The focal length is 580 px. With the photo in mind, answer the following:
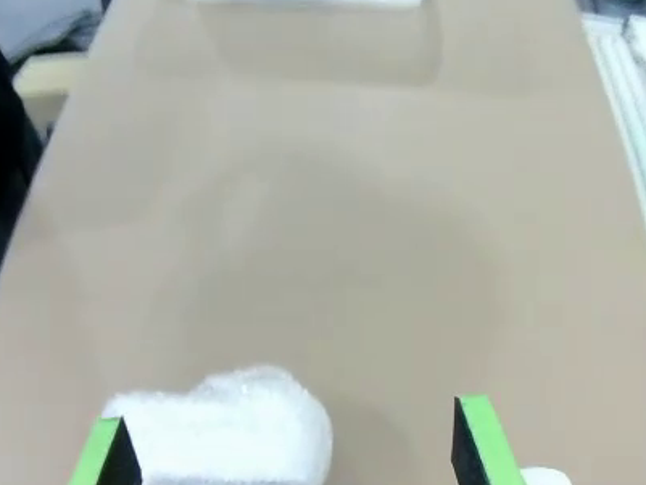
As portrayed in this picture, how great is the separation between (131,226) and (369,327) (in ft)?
0.743

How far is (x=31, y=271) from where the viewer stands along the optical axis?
474mm

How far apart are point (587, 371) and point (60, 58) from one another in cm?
168.9

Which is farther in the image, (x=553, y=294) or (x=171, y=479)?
(x=553, y=294)

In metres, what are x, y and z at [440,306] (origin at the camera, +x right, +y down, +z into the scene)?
(0.095, 0.051, 0.465)

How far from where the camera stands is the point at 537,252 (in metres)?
0.493

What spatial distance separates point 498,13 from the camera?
25.90 inches

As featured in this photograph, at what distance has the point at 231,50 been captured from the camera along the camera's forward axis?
0.616 m

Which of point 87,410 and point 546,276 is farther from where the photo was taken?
point 546,276

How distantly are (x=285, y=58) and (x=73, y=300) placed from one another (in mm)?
334

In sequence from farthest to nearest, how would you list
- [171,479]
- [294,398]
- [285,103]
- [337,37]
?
[337,37] → [285,103] → [294,398] → [171,479]

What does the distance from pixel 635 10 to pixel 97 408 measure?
2.481 m

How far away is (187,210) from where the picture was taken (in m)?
0.508

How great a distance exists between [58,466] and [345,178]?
34.5cm

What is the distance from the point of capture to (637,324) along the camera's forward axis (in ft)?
1.500

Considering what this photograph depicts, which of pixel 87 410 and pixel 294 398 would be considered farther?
pixel 87 410

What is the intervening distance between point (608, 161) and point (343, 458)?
391 millimetres

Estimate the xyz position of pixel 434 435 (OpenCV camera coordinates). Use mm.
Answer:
(83, 141, 411)

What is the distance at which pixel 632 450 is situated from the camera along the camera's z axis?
1.315ft

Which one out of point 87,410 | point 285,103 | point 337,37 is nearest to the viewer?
point 87,410

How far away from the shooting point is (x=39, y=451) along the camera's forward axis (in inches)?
15.51

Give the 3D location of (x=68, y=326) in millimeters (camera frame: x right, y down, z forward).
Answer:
(-210, 69, 449)

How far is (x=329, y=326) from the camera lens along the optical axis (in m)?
0.454
